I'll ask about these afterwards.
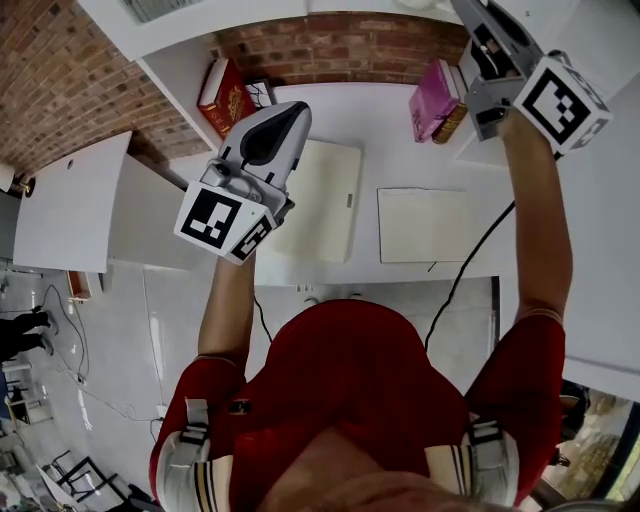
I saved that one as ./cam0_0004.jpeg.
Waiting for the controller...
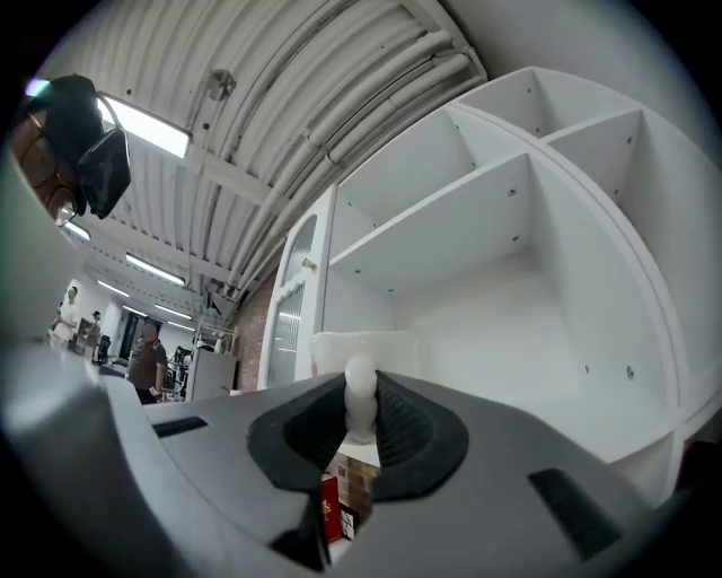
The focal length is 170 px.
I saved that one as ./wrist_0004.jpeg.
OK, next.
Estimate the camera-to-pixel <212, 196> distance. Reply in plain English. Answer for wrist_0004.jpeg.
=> 1.40 m, roughly.
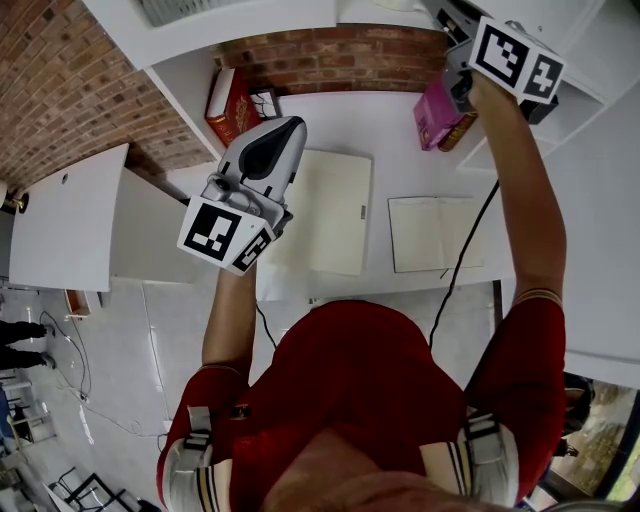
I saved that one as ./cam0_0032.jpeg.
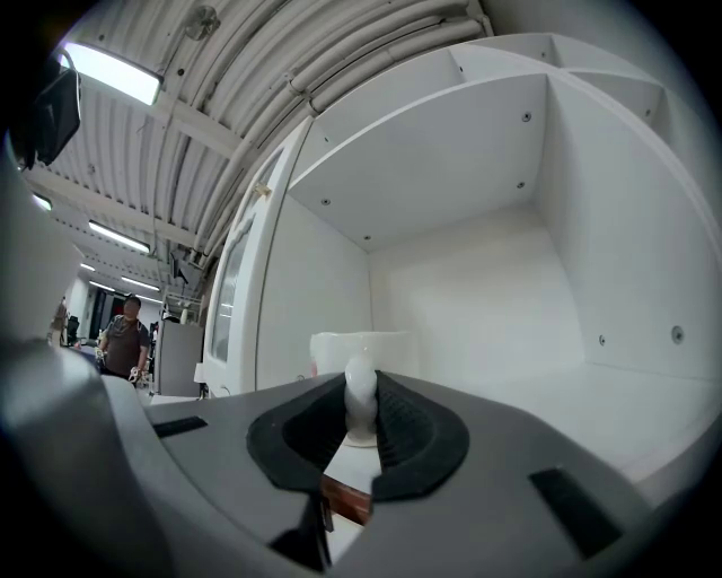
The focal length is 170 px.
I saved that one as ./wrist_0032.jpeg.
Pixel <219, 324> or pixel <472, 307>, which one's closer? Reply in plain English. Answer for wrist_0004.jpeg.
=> Pixel <472, 307>, it seems.
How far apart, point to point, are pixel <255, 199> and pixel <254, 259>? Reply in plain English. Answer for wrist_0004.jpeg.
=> Around 0.70 m.
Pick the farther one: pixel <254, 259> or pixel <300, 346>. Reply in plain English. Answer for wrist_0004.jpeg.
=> Pixel <254, 259> is further away.
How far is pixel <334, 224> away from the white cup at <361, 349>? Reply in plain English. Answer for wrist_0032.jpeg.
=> Looks like 0.26 m.
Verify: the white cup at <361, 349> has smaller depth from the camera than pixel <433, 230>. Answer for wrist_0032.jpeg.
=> Yes.
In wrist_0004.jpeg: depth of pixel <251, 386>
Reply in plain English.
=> Roughly 1.40 m from the viewpoint.
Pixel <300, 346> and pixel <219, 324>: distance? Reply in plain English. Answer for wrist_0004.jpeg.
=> Looks like 4.17 m.
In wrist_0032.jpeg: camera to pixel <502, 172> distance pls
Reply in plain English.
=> It's roughly 0.19 m from the lens.
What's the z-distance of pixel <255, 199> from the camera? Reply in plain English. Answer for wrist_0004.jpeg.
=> Estimated at 1.34 m.
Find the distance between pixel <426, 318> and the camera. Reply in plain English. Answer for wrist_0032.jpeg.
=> About 0.30 m from the camera.
